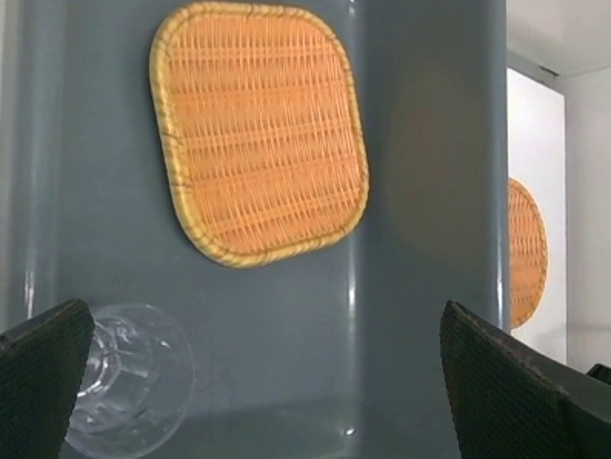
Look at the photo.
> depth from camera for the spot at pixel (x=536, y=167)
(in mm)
815 millimeters
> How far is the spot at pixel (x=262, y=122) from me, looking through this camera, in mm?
485 millimeters
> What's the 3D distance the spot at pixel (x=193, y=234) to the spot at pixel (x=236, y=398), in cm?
13 centimeters
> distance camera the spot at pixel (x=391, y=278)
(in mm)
536 millimeters
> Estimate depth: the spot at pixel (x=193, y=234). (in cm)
43 centimeters
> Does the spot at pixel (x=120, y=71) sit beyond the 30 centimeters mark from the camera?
Yes
